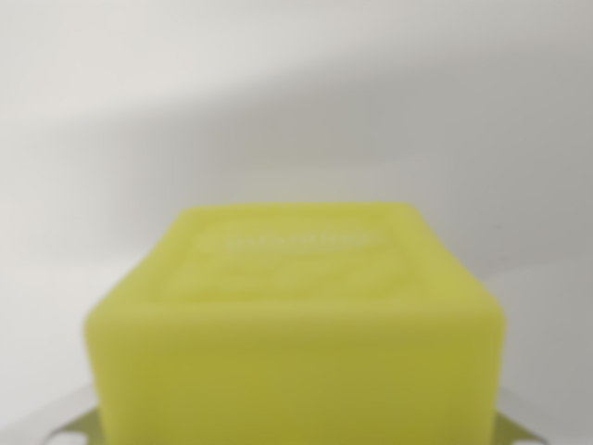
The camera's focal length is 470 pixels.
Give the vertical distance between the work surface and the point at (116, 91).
0.000 m

